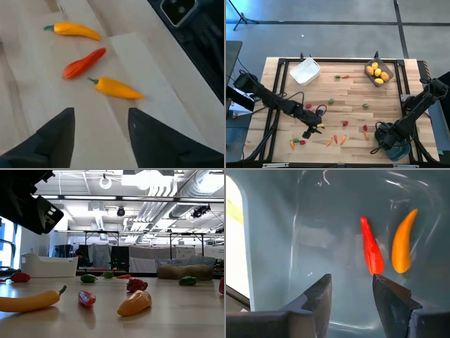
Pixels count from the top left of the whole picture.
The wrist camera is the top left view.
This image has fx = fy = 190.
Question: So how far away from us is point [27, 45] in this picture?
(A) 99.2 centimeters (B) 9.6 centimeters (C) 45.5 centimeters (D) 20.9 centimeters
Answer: D

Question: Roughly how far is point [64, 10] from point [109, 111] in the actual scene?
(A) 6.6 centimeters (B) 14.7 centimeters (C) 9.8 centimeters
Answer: B

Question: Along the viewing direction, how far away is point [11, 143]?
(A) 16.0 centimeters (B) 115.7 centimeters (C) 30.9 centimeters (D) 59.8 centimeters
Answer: A

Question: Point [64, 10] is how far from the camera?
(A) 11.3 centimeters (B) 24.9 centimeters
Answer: B

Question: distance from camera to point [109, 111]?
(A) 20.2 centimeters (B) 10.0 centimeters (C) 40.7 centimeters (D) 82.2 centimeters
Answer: A

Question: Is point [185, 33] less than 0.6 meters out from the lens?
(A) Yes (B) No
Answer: A

